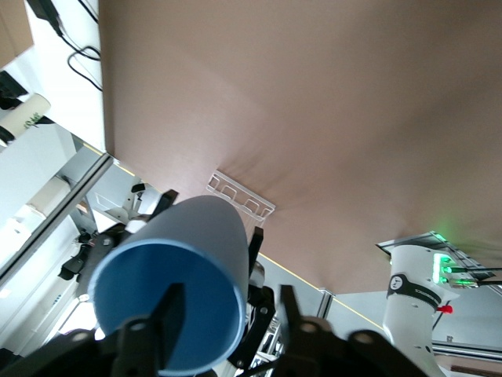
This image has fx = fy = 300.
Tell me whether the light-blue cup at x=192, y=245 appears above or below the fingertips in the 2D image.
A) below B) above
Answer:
B
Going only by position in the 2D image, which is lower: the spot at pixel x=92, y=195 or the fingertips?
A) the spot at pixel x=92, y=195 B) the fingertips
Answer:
B
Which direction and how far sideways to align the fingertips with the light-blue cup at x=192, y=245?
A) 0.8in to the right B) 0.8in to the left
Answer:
B
